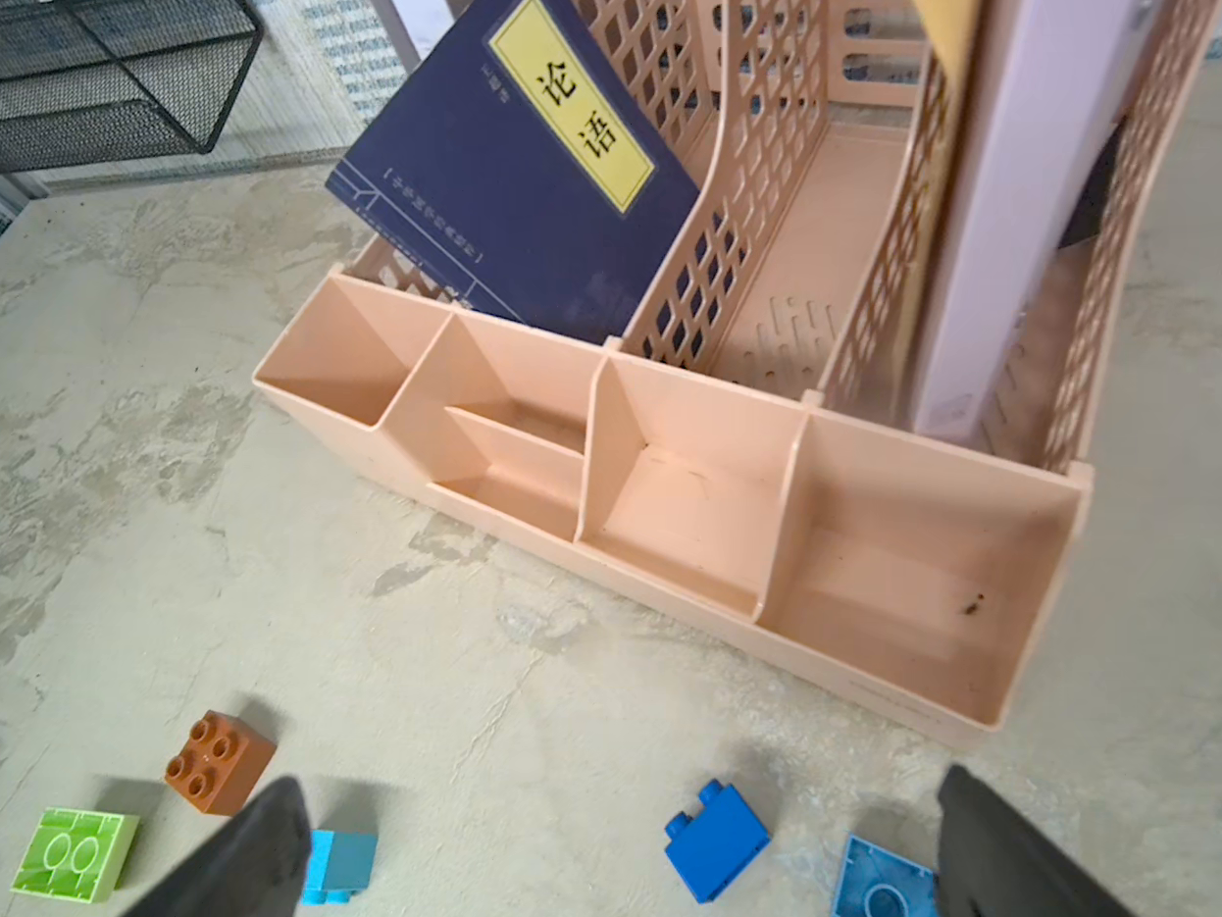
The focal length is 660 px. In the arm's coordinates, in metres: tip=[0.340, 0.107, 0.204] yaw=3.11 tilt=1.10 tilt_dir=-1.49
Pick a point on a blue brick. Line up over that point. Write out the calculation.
Blue brick: at (716, 838)
Spot straight below the gripper: (733, 912)
Gap right in the picture ≈ -0.002 m
Gap up in the picture ≈ 0.018 m
Picture right, in the arm's axes = (cos(yaw), sin(yaw)) = (cos(3.11), sin(3.11)) = (-1.000, 0.032)
Picture up, in the arm's axes = (-sin(yaw), cos(yaw)) = (-0.032, -1.000)
Move = gap right · picture right + gap up · picture up = -0.002 · (-1.000, 0.032) + 0.018 · (-0.032, -1.000) = (0.001, -0.018) m
Target = tip + move = (0.340, 0.107) + (0.001, -0.018) = (0.341, 0.089) m
Distance to move = √(0.001² + (-0.018)²) = 0.018 m
Lined up to begin with (within 0.02 m)? 0.018 < 0.02, so yes
